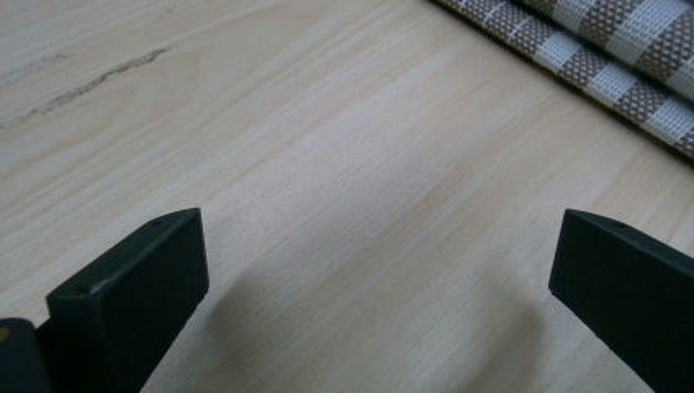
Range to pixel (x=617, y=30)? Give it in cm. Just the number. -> 12.2
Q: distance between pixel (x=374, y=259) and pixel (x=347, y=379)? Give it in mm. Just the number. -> 33
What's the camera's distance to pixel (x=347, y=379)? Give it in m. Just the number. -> 0.093
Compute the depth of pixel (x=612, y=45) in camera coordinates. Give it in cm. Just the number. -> 12.6
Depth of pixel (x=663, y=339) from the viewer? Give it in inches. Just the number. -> 2.4
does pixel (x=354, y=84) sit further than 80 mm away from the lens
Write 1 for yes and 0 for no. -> 1
